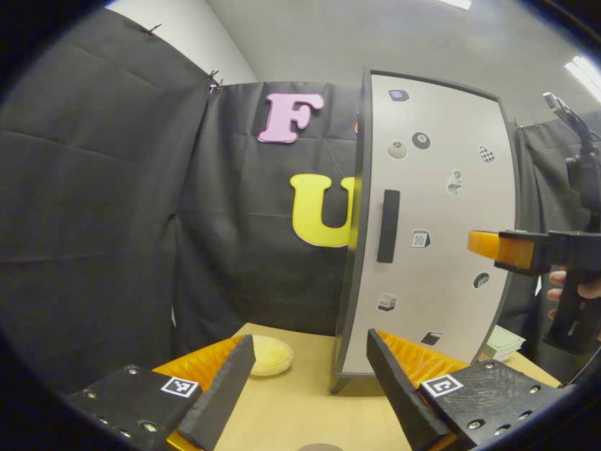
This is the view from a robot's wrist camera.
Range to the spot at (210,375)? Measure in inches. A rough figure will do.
3

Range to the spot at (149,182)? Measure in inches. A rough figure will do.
30

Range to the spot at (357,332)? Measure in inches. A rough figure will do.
16

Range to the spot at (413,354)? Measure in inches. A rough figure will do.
4

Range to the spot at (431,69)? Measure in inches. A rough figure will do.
61

